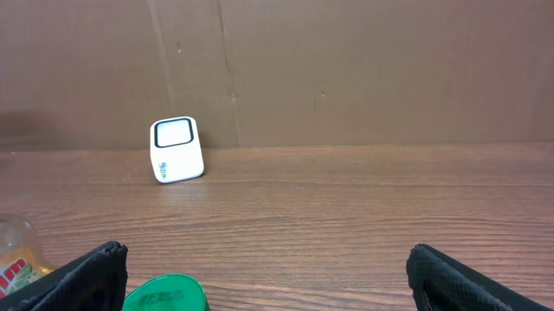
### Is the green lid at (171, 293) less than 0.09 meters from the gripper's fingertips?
No.

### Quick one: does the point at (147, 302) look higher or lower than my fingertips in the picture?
The point at (147, 302) is lower in the picture.

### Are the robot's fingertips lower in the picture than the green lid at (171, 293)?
No.

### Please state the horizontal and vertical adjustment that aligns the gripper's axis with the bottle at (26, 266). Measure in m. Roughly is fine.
It's 0.20 meters to the left and 0.11 meters down.

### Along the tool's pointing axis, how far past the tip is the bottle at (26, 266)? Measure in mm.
96 millimeters in the pointing direction.

